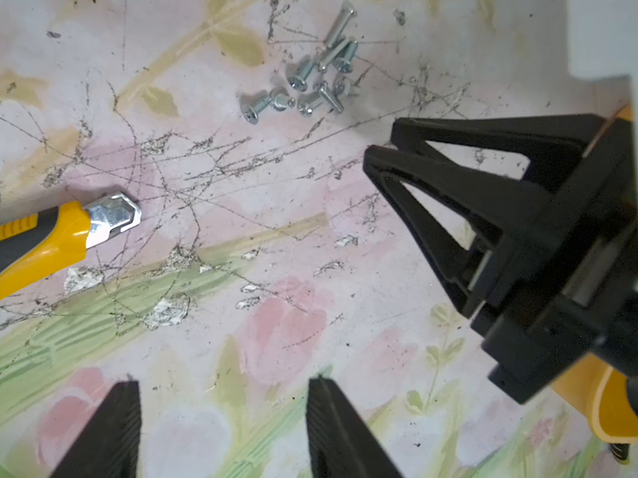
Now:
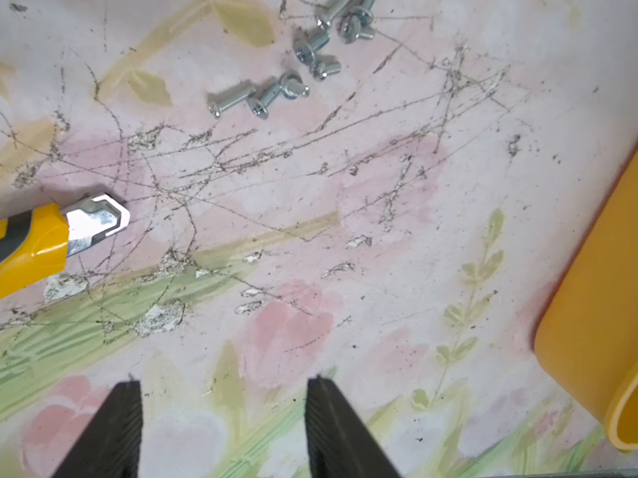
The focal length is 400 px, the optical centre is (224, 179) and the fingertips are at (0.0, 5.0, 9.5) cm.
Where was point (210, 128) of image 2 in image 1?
[211, 136]
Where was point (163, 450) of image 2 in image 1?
[169, 447]
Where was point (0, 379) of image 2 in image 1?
[22, 368]
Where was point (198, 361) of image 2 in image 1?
[202, 356]
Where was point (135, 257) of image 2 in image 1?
[146, 252]
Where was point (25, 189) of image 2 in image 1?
[52, 188]
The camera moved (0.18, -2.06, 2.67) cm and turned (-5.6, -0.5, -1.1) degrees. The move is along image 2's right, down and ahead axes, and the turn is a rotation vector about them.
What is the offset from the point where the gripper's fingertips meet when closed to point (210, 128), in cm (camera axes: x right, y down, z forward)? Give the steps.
Same point in image 1: (211, 136)
Lens distortion: small
With the camera's turn undone = (211, 136) rotated by (5.6, 0.5, 1.1) degrees = (216, 96)
Disparity in y = 96 − 128 = -32 px
Pixels from centre = 96 − 179 = -83 px
Depth = (focal length × move down − pixels from centre × move ahead) ÷ disparity = (400 × (-2.06) − (-83) × 2.67) ÷ (-32) = (-824 − (-221.61)) ÷ (-32) = -602.39 ÷ (-32) = 18.8 cm
Right of the camera ≈ -0.7 cm
Down from the camera ≈ -2.2 cm
Offset = (right, down, depth) − fingertips = (-0.7, -2.2, 18.8) − (0.0, 5.0, 9.5) = (-0.7, -7.2, 9.3) cm
Between the fingers? no
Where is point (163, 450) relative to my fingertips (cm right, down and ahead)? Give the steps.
Same point in image 1: (169, 447)
Lens distortion: small
With the camera's turn undone = (169, 447) rotated by (5.6, 0.5, 1.1) degrees = (171, 392)
Disparity in y = 392 − 450 = -58 px
Pixels from centre = 392 − 179 = 213 px
Depth = (focal length × move down − pixels from centre × move ahead) ÷ disparity = (400 × (-2.06) − 213 × 2.67) ÷ (-58) = (-824 − 568.71) ÷ (-58) = -1392.71 ÷ (-58) = 24.0 cm
Right of the camera ≈ -3.7 cm
Down from the camera ≈ 15.2 cm
Offset = (right, down, depth) − fingertips = (-3.7, 15.2, 24.0) − (0.0, 5.0, 9.5) = (-3.7, 10.2, 14.5) cm
Between the fingers? no
